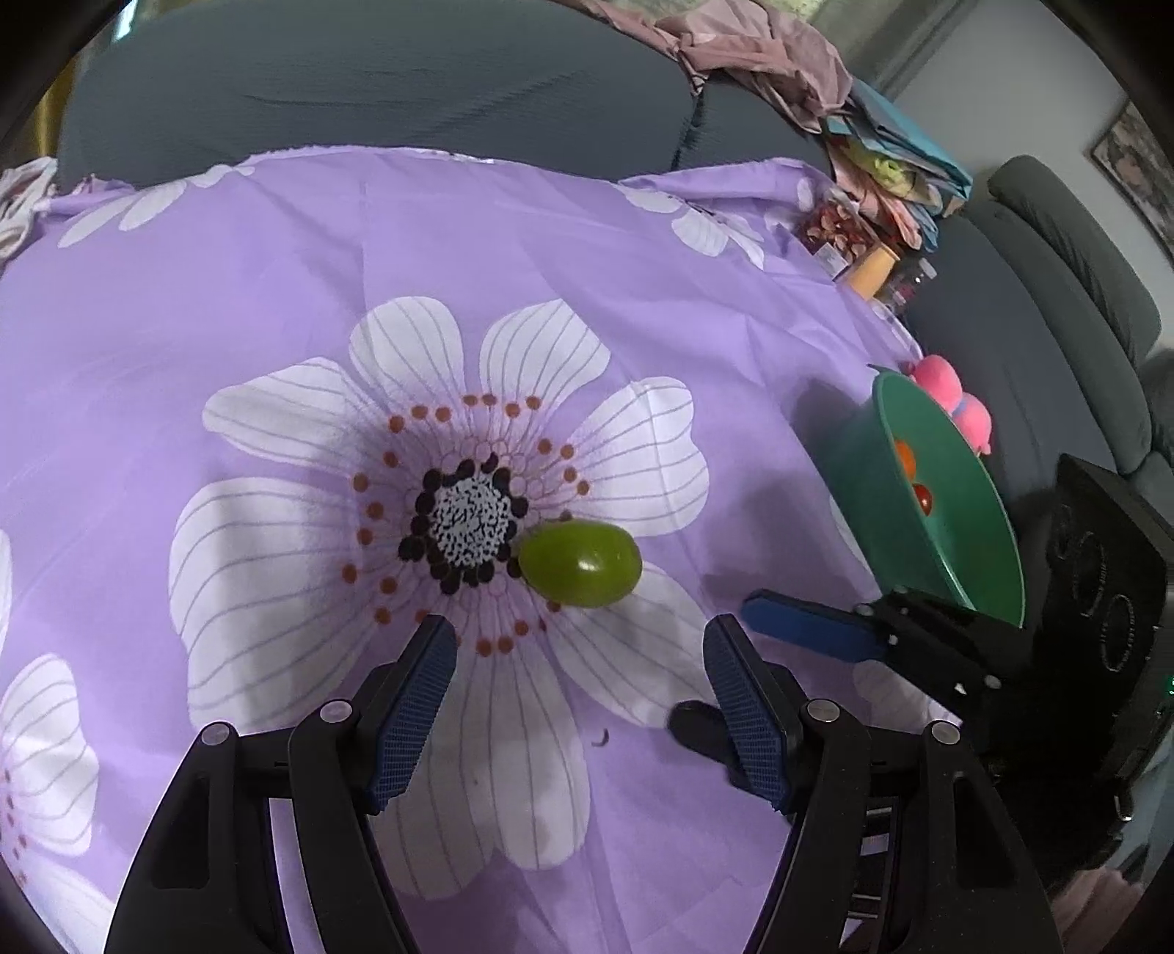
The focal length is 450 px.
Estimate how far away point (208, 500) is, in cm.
10.8
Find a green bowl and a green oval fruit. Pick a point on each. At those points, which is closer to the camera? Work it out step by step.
Green bowl: pixel (960, 555), depth: about 28.6 cm
Green oval fruit: pixel (577, 561), depth: about 15.8 cm
Depths: 15.8 < 28.6
Closer: green oval fruit
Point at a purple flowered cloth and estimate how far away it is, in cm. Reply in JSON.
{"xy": [295, 392], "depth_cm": 14.7}
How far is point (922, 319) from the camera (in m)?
0.604
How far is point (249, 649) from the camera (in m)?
0.099
